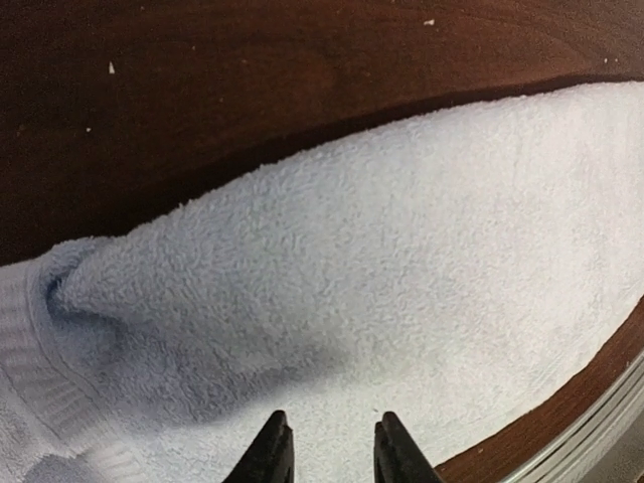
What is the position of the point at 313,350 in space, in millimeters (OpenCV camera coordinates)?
(-6, 35, 114)

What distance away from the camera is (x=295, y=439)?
4.76 inches

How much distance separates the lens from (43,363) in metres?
0.081

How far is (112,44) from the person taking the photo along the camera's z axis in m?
0.082

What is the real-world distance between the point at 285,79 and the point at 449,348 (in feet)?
0.405

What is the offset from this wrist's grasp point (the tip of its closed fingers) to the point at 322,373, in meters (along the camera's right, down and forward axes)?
(-0.004, -0.008, 0.025)

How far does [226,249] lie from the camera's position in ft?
0.308

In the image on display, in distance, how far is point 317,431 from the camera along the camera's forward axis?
124mm

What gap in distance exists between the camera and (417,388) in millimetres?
135

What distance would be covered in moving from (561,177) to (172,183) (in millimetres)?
173

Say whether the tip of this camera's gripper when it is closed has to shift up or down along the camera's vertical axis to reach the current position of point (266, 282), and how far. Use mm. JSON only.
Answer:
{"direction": "up", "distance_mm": 44}

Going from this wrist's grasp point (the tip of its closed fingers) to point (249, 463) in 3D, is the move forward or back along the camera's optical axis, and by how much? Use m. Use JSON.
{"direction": "back", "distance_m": 0.028}

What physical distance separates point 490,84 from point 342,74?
71mm

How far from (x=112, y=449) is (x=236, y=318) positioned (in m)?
0.079

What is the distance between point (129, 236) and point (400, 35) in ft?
0.389

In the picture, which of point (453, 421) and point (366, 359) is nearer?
point (366, 359)

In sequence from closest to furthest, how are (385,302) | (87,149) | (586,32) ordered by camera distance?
(87,149), (385,302), (586,32)

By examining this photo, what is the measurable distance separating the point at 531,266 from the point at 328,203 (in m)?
0.108

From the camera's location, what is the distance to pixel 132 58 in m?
0.086

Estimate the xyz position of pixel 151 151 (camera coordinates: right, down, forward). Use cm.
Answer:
(-5.6, -3.2, 9.4)

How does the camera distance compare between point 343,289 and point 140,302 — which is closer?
point 140,302

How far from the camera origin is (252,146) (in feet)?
0.339

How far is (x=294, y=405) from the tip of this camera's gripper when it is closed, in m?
0.029

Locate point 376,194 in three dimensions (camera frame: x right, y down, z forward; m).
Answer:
(0.015, -0.019, 0.109)

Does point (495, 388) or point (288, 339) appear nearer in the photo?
point (288, 339)

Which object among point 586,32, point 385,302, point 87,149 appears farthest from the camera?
point 586,32

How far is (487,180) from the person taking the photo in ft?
0.409
